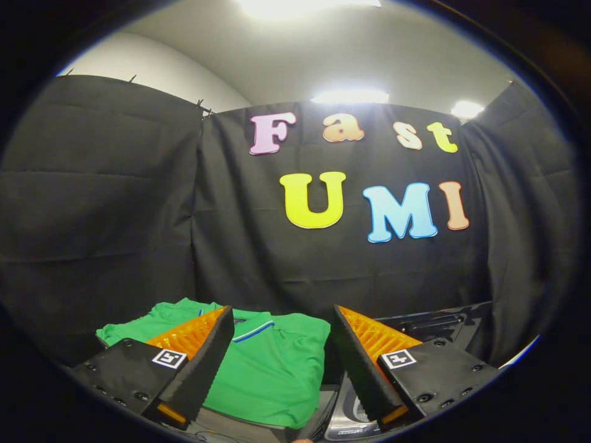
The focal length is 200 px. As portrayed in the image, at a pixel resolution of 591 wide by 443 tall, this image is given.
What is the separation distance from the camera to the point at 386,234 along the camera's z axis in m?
0.882

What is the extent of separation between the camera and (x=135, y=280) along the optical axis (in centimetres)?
58.9

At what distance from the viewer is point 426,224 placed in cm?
84.0

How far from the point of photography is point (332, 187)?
0.976 meters

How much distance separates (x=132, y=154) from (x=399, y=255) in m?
1.308

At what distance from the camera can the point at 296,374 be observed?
19.5 cm

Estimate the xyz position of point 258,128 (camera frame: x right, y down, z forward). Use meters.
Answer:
(-0.210, -0.628, 1.047)

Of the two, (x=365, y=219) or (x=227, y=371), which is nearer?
(x=227, y=371)

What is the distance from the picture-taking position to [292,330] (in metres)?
0.319

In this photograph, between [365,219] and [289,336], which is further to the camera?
[365,219]

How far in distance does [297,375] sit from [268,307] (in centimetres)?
78.6

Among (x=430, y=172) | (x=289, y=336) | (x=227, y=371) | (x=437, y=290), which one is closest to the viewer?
(x=227, y=371)

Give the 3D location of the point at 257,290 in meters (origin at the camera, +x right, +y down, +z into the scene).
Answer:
(-0.189, 0.390, 0.933)

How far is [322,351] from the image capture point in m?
0.259

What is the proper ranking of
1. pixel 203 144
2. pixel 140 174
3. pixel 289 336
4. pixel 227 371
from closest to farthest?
pixel 227 371
pixel 289 336
pixel 140 174
pixel 203 144

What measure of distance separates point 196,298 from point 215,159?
868 millimetres

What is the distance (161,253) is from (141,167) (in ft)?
1.467

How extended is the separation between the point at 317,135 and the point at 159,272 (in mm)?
1132

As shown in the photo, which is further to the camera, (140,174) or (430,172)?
(430,172)

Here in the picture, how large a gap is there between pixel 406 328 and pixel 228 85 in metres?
2.523

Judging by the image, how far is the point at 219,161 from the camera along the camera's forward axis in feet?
3.244

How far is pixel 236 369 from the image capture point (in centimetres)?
19.3

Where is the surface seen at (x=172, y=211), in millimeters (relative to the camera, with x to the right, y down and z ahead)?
(-577, -58, 826)
